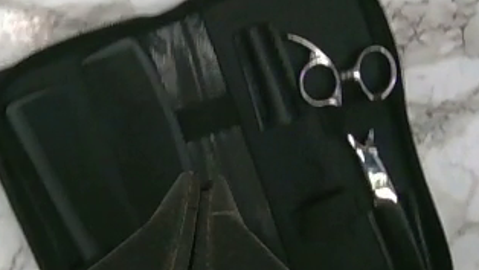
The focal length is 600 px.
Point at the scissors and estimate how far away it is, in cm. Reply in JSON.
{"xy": [374, 52], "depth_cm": 32.9}
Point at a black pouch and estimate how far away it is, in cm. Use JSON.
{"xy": [93, 125], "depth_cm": 29.1}
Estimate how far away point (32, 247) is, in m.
0.28
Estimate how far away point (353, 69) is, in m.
0.33
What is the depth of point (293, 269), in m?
0.33
